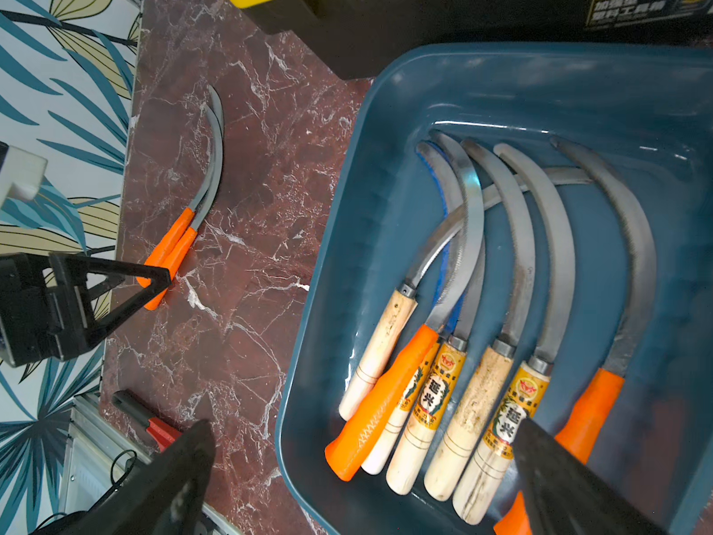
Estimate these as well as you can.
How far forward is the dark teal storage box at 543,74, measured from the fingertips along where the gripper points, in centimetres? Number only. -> 15.8
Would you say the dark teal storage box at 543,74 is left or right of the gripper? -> right
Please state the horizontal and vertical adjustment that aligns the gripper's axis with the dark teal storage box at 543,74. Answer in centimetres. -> right: 11.3; up: 10.3
